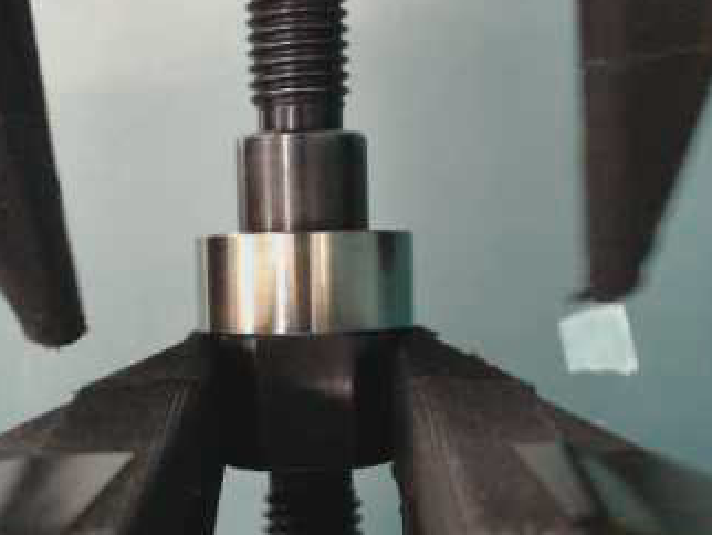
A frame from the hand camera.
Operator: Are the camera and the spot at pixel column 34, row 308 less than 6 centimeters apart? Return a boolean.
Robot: False
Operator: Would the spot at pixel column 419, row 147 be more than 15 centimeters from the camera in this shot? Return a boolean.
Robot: True
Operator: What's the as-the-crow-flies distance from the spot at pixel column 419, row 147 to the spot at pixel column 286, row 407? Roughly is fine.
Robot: Roughly 13 centimeters.
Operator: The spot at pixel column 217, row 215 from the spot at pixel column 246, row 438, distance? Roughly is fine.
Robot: Roughly 13 centimeters.
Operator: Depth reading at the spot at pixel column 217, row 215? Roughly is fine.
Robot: Roughly 28 centimeters.
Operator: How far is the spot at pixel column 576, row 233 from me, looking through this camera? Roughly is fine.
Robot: Roughly 26 centimeters.
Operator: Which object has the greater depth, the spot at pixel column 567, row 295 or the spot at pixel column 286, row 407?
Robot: The spot at pixel column 567, row 295.
